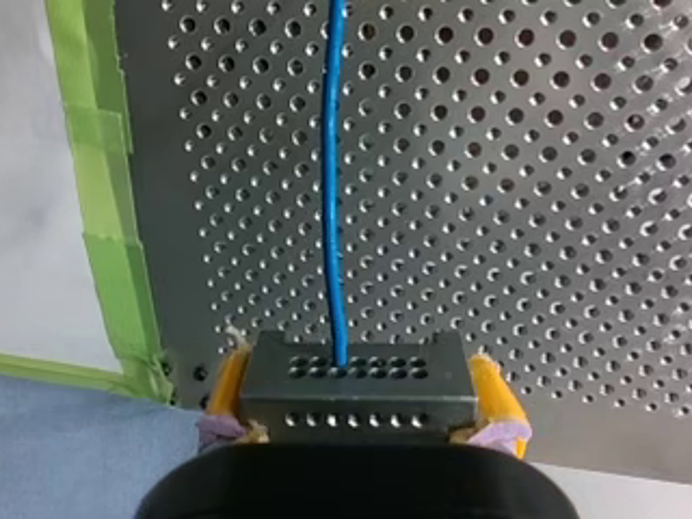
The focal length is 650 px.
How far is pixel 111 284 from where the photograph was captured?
18.67 inches

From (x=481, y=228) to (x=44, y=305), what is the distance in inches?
13.35

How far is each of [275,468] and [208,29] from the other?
1.073 feet

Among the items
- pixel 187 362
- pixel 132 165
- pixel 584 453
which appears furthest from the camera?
pixel 187 362

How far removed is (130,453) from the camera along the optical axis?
2.016 feet

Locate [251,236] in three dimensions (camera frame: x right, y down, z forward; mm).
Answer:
(-62, -15, 426)

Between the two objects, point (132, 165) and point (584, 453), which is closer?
point (132, 165)

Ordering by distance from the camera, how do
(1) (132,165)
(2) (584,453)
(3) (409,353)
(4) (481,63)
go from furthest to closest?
(2) (584,453) > (1) (132,165) > (4) (481,63) > (3) (409,353)

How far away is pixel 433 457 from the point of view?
81 millimetres

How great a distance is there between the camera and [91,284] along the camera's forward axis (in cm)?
48.1

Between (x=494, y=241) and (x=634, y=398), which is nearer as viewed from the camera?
(x=494, y=241)

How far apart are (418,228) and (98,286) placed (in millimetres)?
242

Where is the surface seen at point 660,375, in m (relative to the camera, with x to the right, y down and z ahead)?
(0.201, 0.074, 0.415)

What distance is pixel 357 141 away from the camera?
0.38m

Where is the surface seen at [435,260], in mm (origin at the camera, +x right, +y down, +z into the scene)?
(56, 1, 407)

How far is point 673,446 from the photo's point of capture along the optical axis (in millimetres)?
442

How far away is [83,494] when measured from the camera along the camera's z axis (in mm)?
631

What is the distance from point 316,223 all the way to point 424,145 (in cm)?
8.6

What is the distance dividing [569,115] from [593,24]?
0.04 m

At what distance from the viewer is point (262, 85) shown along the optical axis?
1.221 ft

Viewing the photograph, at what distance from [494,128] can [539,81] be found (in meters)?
0.03

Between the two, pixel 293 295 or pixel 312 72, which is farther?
pixel 293 295

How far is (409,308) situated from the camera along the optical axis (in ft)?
1.41
